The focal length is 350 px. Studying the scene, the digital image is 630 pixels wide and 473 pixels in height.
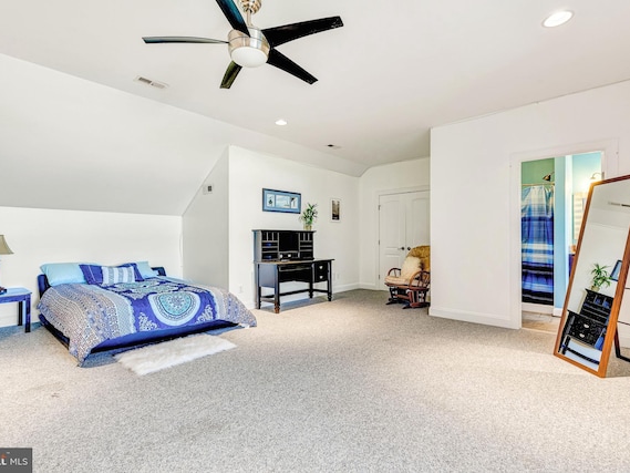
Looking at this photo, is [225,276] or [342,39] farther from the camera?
[225,276]

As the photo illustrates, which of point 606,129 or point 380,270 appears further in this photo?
point 380,270

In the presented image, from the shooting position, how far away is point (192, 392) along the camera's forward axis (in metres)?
2.49

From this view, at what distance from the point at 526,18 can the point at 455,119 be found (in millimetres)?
2120

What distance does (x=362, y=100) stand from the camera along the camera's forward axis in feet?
13.0

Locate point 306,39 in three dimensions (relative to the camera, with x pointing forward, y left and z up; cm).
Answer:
(274, 7, 154)

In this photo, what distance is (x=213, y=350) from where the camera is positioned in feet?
11.1

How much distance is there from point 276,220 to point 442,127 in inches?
115

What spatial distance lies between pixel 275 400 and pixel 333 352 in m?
1.08

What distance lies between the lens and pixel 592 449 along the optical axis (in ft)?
6.10

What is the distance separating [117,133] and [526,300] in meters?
6.26

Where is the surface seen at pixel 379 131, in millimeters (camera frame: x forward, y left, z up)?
(5104, -931, 1528)

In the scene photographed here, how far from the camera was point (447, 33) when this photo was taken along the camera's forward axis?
2689 mm

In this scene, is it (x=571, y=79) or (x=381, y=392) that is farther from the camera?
(x=571, y=79)

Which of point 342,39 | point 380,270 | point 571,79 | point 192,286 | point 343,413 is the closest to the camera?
point 343,413

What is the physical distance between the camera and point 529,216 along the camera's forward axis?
18.2 ft

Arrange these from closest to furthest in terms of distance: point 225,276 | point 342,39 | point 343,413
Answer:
point 343,413
point 342,39
point 225,276

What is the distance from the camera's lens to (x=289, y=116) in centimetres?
450

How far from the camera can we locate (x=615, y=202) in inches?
127

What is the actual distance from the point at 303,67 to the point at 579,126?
10.1ft

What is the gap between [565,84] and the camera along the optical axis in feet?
11.9

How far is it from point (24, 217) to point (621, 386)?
657 cm

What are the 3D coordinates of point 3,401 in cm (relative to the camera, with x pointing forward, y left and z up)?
(234, 211, -112)
